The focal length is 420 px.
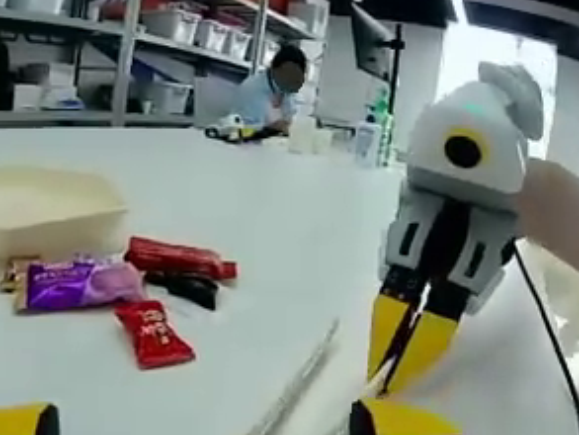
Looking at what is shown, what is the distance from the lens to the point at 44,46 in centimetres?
232.6

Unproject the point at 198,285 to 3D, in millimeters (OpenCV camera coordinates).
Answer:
(-58, 44, 264)

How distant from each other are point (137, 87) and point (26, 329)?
2.969 metres

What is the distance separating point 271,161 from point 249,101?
1265 mm

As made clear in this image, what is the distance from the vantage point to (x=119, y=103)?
2.338 meters

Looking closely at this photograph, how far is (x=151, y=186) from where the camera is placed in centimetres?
54.1

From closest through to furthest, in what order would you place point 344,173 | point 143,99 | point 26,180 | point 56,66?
1. point 26,180
2. point 344,173
3. point 56,66
4. point 143,99

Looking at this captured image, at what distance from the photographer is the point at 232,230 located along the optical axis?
42.4 cm

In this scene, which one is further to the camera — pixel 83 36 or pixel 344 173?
pixel 83 36

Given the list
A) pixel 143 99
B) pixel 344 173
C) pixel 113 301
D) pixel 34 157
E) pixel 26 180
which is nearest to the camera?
pixel 113 301

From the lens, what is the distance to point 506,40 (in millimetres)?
4737

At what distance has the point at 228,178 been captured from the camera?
2.259ft

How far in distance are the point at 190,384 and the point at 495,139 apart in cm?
20.2

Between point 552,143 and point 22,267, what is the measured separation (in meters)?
5.713

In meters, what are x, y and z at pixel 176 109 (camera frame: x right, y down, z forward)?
(-0.831, -0.820, 3.002)

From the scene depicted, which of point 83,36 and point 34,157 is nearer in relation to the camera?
point 34,157

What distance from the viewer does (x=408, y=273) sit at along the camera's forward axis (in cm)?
23.2

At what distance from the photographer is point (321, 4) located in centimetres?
473.2

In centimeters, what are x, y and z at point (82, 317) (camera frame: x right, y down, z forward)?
(-11.6, 5.8, 21.1)

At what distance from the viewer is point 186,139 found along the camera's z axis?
45.88 inches

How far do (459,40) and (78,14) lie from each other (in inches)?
184.08

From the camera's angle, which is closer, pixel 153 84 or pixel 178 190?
pixel 178 190

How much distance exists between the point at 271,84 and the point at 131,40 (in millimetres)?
920
